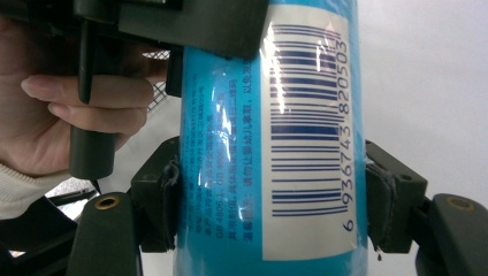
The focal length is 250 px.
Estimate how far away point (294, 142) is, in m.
0.061
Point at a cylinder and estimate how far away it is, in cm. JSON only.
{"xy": [230, 144], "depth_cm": 6.3}
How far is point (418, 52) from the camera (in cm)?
20.6
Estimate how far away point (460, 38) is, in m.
0.197
